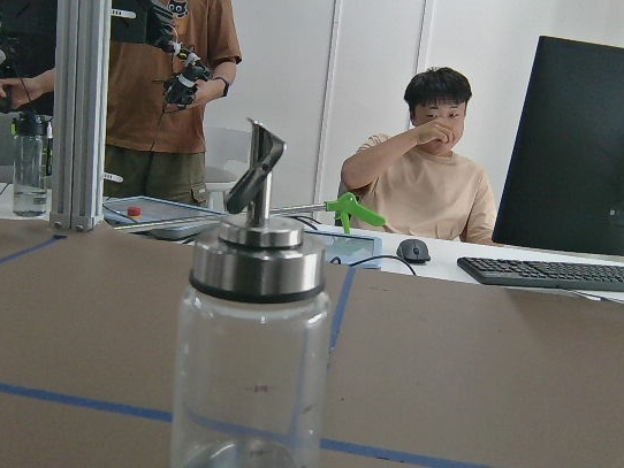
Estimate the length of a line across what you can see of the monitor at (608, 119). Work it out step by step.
True size: about 31.4 cm
Edges: (588, 251), (620, 47)
Apparent size = sqrt((620 - 588)^2 + (251 - 47)^2) = 206 px
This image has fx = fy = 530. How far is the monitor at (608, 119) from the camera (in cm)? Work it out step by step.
Distance = focal length * true size / apparent size = 530 * 31.4 / 206 = 80.8 cm
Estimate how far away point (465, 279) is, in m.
1.092
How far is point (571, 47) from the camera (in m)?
0.756
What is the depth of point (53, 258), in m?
0.646
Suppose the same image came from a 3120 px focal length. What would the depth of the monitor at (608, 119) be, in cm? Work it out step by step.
Distance = focal length * true size / apparent size = 3120 * 31.4 / 206 = 475.6 cm
